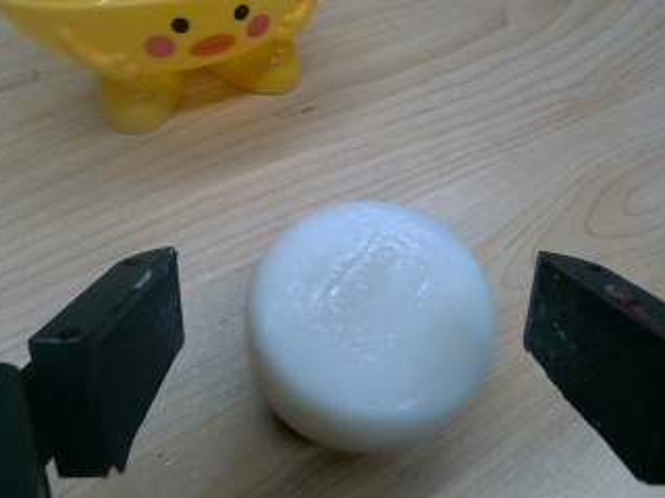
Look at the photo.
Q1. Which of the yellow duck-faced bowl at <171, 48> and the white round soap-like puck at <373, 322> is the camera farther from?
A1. The yellow duck-faced bowl.

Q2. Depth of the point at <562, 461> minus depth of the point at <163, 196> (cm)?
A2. About -3.5 cm.

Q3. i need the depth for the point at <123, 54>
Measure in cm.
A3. About 14.7 cm.

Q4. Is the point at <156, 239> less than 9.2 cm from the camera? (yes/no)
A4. No.

